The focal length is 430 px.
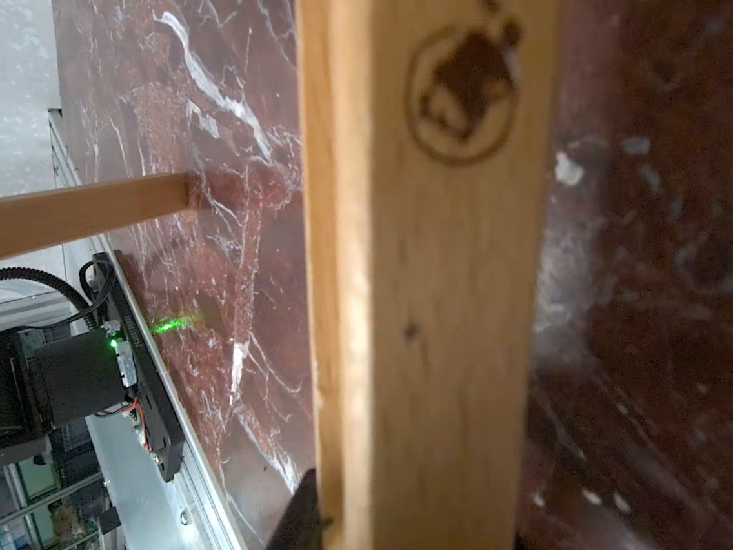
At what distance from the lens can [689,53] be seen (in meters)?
0.063

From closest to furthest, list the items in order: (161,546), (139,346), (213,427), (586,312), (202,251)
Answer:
(586,312) → (202,251) → (213,427) → (139,346) → (161,546)

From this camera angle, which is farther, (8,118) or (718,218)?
(8,118)

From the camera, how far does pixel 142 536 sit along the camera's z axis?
0.602 meters

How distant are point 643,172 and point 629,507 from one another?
0.063 m

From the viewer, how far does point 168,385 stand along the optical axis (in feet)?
1.146

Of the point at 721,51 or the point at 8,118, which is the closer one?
the point at 721,51

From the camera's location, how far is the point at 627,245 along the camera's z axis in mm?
77

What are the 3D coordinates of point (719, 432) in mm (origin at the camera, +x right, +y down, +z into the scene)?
(61, 25, 73)

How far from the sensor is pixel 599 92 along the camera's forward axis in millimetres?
74

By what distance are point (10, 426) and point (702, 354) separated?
1.362 feet

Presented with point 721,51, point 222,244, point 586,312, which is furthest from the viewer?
point 222,244

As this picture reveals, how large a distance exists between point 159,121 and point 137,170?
65mm

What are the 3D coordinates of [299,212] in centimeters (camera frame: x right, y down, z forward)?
(-2.4, -2.2, 15.9)

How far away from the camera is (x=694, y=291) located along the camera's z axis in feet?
0.231

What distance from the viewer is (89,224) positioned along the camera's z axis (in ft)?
0.626

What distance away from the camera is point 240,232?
19.9cm

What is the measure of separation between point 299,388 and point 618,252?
0.460ft

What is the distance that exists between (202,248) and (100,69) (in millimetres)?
183

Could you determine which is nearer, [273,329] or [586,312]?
[586,312]

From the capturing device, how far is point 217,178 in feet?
0.677

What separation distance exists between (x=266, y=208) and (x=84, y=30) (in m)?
0.278

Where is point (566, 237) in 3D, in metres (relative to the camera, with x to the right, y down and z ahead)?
(0.041, -0.007, 0.085)
